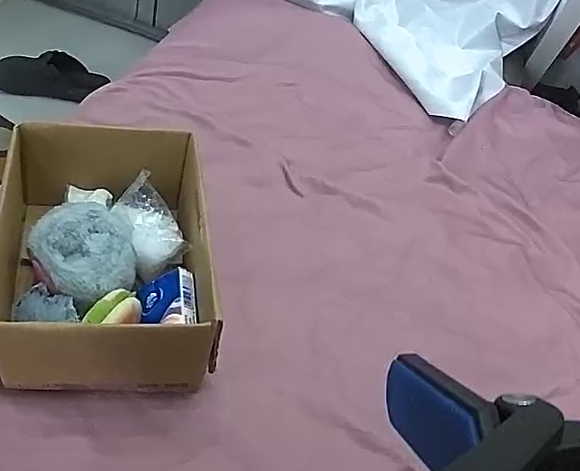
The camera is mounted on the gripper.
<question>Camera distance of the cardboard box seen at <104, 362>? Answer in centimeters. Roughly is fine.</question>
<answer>42 cm.</answer>
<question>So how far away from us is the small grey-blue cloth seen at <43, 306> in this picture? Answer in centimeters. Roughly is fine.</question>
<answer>46 cm.</answer>
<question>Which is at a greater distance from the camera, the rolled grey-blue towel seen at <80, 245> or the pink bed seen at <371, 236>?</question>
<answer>The pink bed.</answer>
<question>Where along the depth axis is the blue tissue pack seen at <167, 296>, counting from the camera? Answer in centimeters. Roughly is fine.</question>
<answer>48 cm.</answer>
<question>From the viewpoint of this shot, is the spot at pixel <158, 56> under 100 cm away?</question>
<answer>Yes.</answer>
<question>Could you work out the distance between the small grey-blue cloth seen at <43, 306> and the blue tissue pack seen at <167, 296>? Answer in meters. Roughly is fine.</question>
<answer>0.09 m.</answer>
